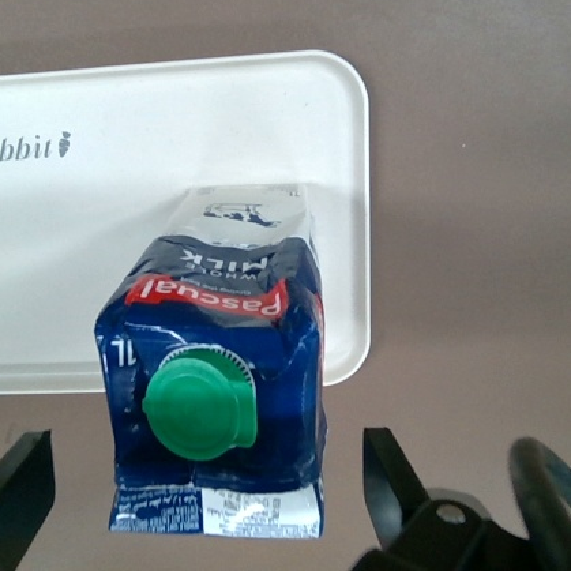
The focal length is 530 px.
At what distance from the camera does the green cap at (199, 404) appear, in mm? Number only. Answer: 151
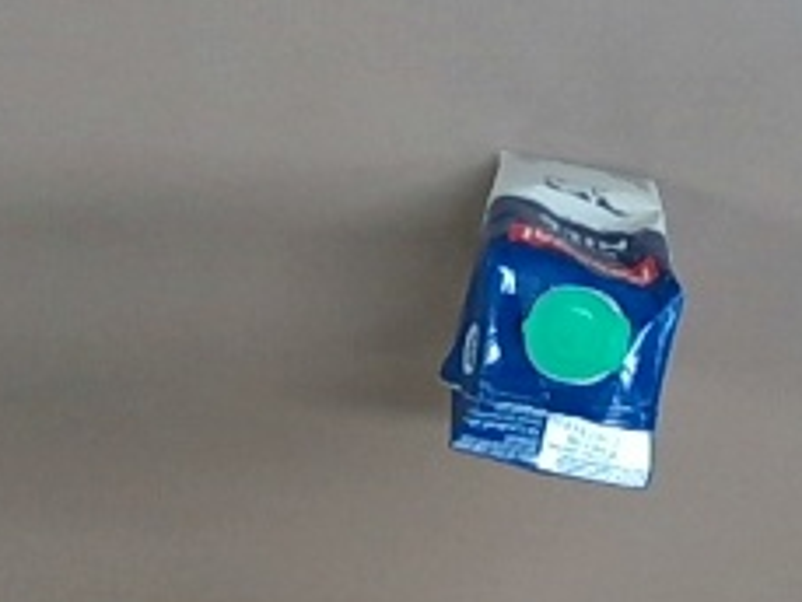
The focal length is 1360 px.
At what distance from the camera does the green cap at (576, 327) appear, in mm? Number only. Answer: 448
